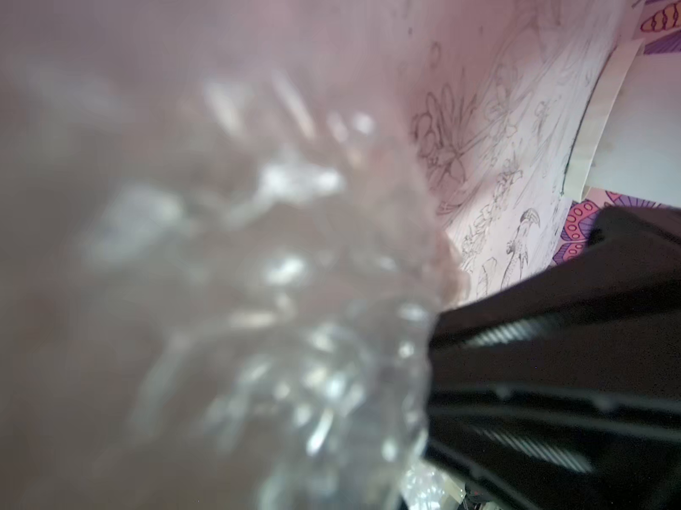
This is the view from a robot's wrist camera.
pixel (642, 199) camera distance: 31.2 cm
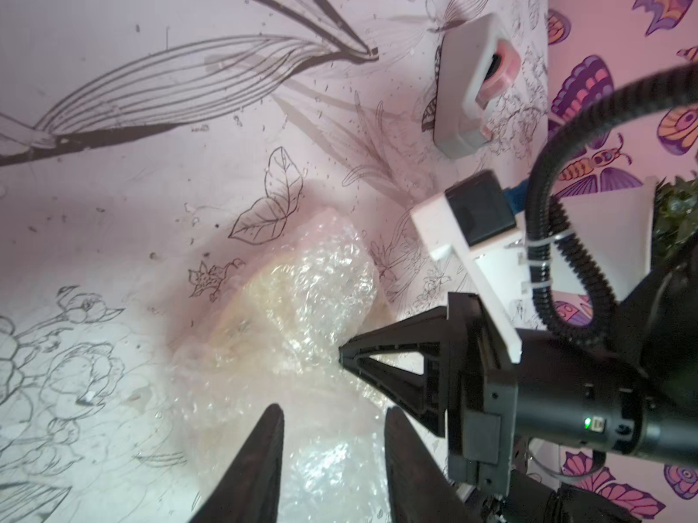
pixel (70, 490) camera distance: 12.9 cm
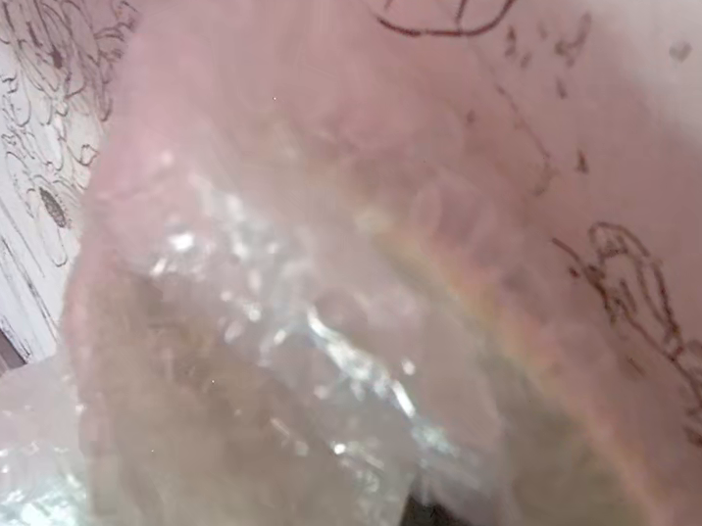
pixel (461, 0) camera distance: 7.8 cm
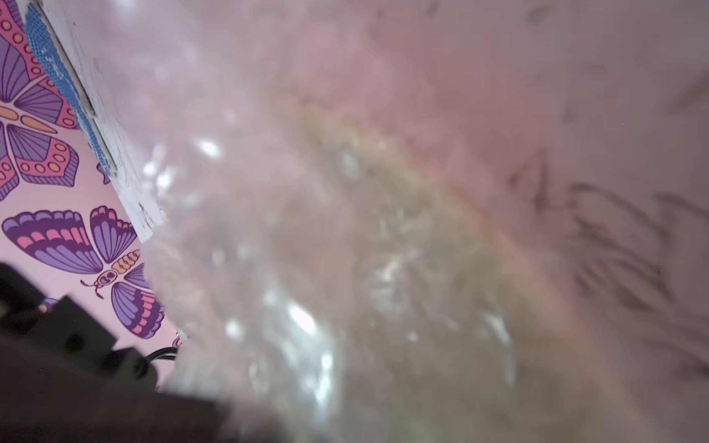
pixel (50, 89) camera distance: 43.2 cm
